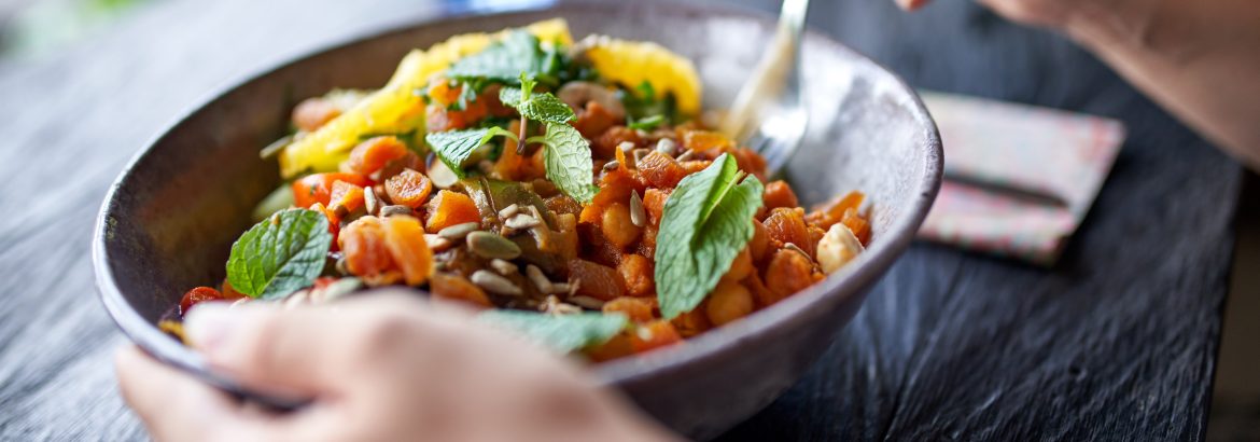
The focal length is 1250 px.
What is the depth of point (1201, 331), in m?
0.402
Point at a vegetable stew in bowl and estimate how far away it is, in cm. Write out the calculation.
Location: (533, 196)
Opposite edges: (281, 185), (866, 221)
Apparent size = √((866 - 281)² + (221 - 185)²) = 586 px
Physical size ≈ 16.8 cm
Distance from the camera = focal length · physical size / apparent size = 1250 · 16.8 / 586 = 35.8 cm
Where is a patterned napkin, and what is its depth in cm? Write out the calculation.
Location: (1017, 176)
Opposite edges: (936, 198), (1118, 150)
Apparent size = √((1118 - 936)² + (198 - 150)²) = 188 px
Physical size ≈ 7.2 cm
Distance from the camera = focal length · physical size / apparent size = 1250 · 7.2 / 188 = 47.9 cm
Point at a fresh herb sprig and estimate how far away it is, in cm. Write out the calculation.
Location: (703, 233)
Opposite edges: (665, 317), (735, 162)
Apparent size = √((735 - 665)² + (317 - 162)²) = 170 px
Physical size ≈ 4.5 cm
Distance from the camera = focal length · physical size / apparent size = 1250 · 4.5 / 170 = 33.1 cm
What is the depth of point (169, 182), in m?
0.385
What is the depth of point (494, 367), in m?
0.249
